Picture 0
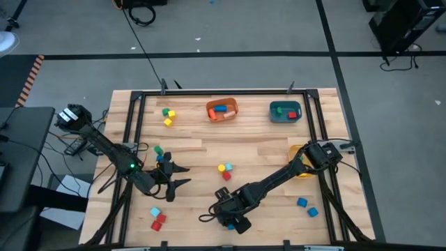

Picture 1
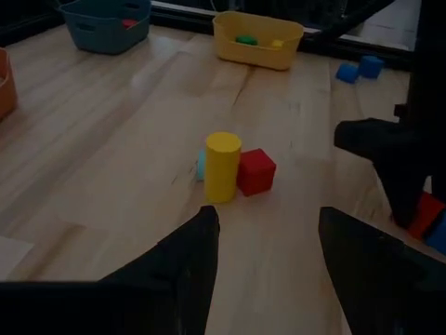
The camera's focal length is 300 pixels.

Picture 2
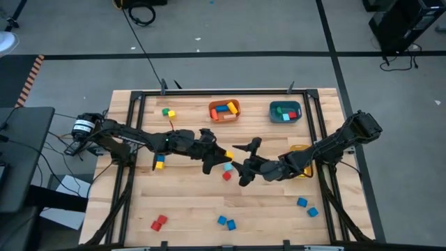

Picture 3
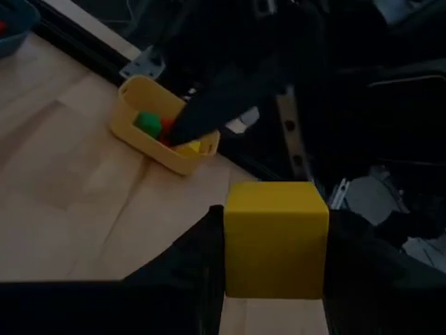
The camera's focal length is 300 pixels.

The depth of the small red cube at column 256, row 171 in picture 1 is 10.5 inches.
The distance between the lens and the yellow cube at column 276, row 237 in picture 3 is 3.3 inches.
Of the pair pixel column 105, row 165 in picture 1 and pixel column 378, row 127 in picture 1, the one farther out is pixel column 105, row 165 in picture 1.
